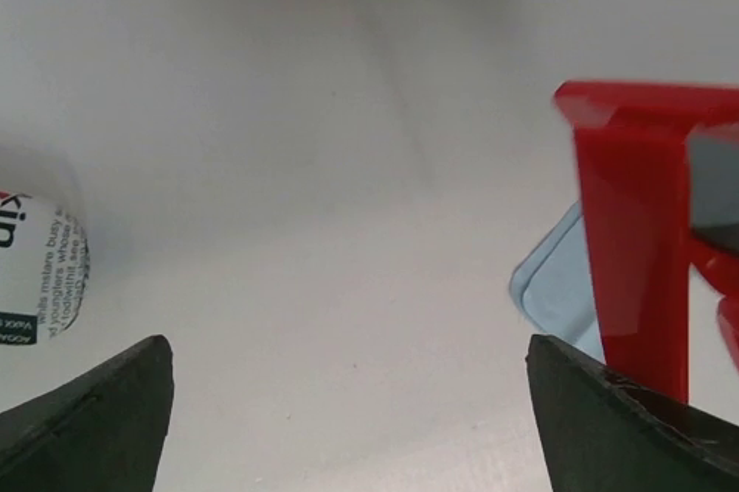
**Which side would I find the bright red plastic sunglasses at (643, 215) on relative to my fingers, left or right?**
Right

